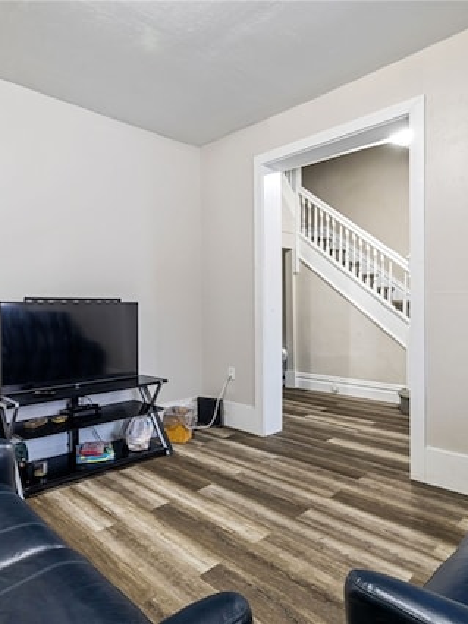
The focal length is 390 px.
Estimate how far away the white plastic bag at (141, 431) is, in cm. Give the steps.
Edges: (139, 416), (139, 452)
Real span: about 27.2 cm
Span in the image = 452 - 416 = 36 px
Distance from the camera = focal length * real span / span in the image = 390 * 27.2 / 36 = 294.7 cm
